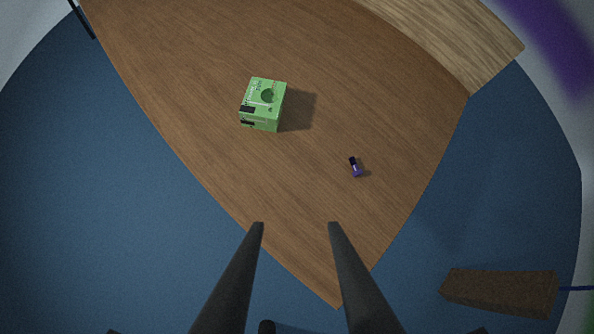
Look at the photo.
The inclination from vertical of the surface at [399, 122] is 90 degrees.
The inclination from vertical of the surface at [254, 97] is 90 degrees.
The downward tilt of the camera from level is 71 degrees.
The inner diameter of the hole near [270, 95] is 33 mm.
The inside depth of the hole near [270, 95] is 16 mm.
